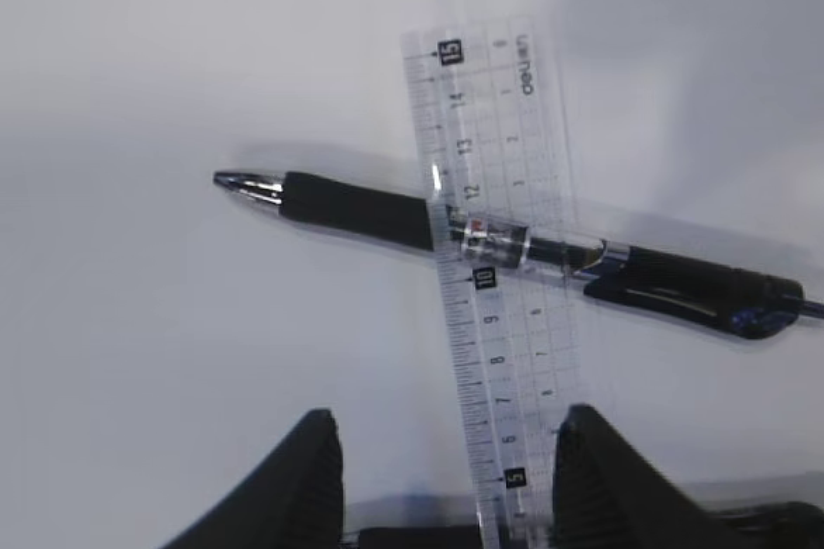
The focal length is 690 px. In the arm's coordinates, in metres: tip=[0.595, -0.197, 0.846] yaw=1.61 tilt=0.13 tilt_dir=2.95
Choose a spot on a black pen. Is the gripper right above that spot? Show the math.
Black pen: at (736, 301)
Where the gripper would land: (435, 324)
Offset right in the image ≈ 0.069 m
Offset up in the image ≈ 0.009 m
Image right, in the arm's axes = (cos(yaw), sin(yaw)) = (cos(1.61), sin(1.61)) = (-0.039, 0.999)
Image up, in the arm's axes = (-sin(yaw), cos(yaw)) = (-0.999, -0.039)
Move = offset right · image right + offset up · image up = 0.069 · (-0.039, 0.999) + 0.009 · (-0.999, -0.039) = (-0.012, 0.069) m
New position = tip + move = (0.595, -0.197) + (-0.012, 0.069) = (0.583, -0.128) m
Distance to move = √((-0.012)² + 0.069²) = 0.070 m
Lined up (within 0.02 m)? 0.070 ≥ 0.02, so no
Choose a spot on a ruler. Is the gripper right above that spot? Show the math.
Ruler: at (483, 116)
Where the gripper would land: (435, 324)
Offset right in the image ≈ 0.011 m
Offset up in the image ≈ 0.051 m
Image right, in the arm's axes = (cos(yaw), sin(yaw)) = (cos(1.61), sin(1.61)) = (-0.039, 0.999)
Image up, in the arm's axes = (-sin(yaw), cos(yaw)) = (-0.999, -0.039)
Move = offset right · image right + offset up · image up = 0.011 · (-0.039, 0.999) + 0.051 · (-0.999, -0.039) = (-0.051, 0.009) m
New position = tip + move = (0.595, -0.197) + (-0.051, 0.009) = (0.544, -0.188) m
Distance to move = √((-0.051)² + 0.009²) = 0.052 m
Lined up (within 0.02 m)? 0.052 ≥ 0.02, so no
